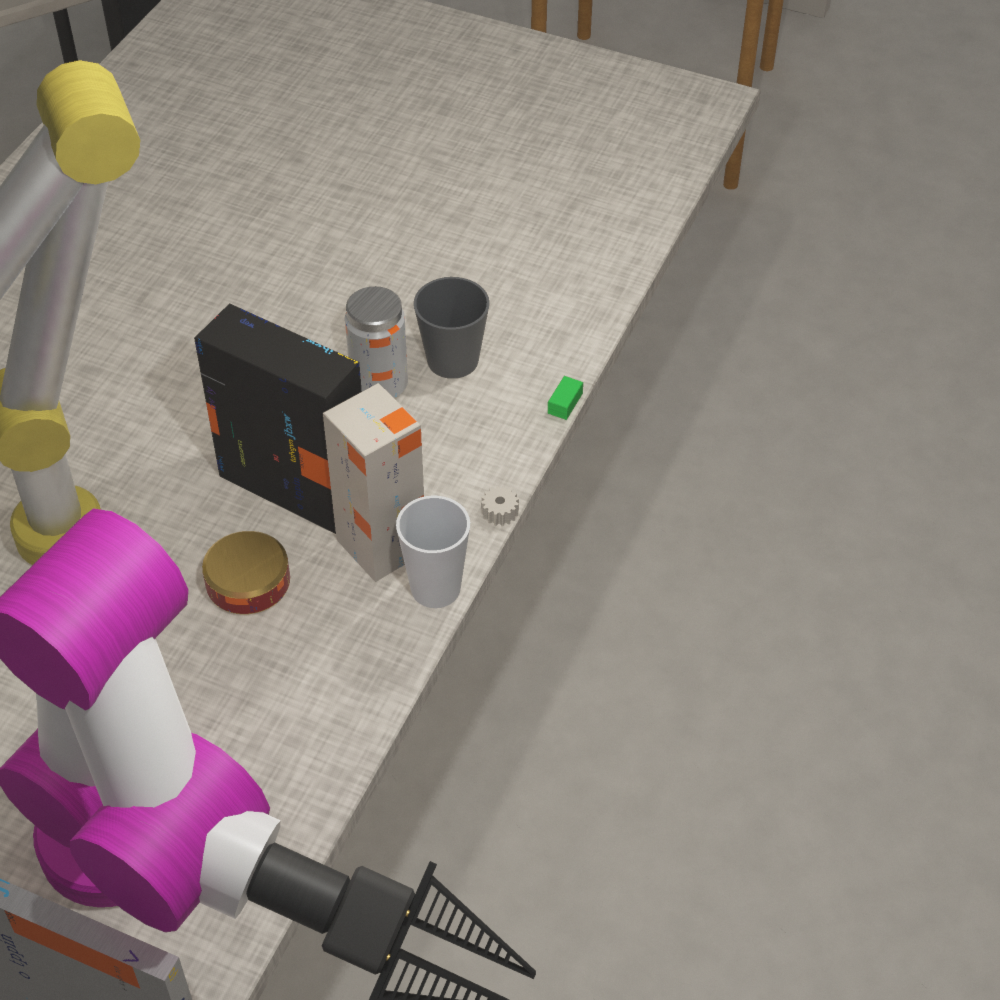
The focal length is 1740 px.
Range to the block at 565,397 (meters)? A rough figure will do.
=> 1.9 meters
What's the range from the camera to the cup at 451,312 (meters)? A rough figure will do.
=> 1.9 meters
Using depth, how far is the block at 565,397 from the can at 246,572 (meters)? A rough figure will do.
=> 0.4 meters
Estimate depth: the box at 273,409. (in meters) A rough figure will do.
=> 1.7 meters
From this vantage point, how far off is the point at 638,164 (meters)? A rough figure will do.
=> 2.2 meters
From the camera's point of view, is the can at 246,572 or the point at 493,911 farther away?
=> the point at 493,911
what's the gap in depth from the point at 194,859 to the point at 354,207
(in meters) A rough figure will do.
=> 0.9 meters
